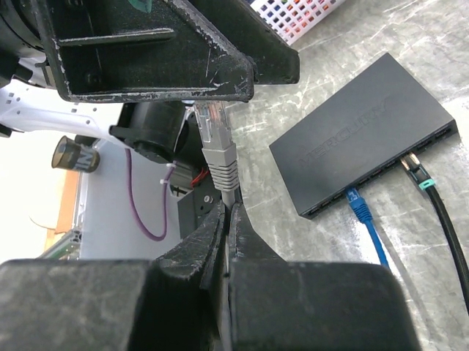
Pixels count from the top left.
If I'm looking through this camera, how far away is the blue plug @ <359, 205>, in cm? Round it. 27 cm.
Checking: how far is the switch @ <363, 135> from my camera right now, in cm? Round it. Estimated at 28 cm.
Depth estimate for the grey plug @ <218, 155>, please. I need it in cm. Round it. Close to 13 cm.
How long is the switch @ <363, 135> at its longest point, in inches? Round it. Looks like 6 in.
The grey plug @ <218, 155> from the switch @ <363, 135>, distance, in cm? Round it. It's about 20 cm.
